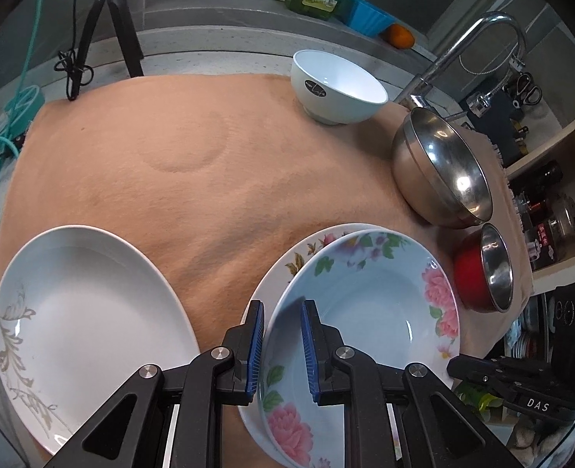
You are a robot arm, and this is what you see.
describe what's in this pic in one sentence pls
A black two-fingered gripper reaches toward a floral-rimmed plate on a tan surface, with other dishes and metal bowls around it.
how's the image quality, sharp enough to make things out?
Yes, the image is reasonably sharp and well lit.
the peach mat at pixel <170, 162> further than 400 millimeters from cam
Nope.
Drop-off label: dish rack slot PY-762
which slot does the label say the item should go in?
It should go in dish rack slot PY-762.
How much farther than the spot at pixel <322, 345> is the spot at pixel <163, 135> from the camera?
96 millimeters.
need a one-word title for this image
Dishes
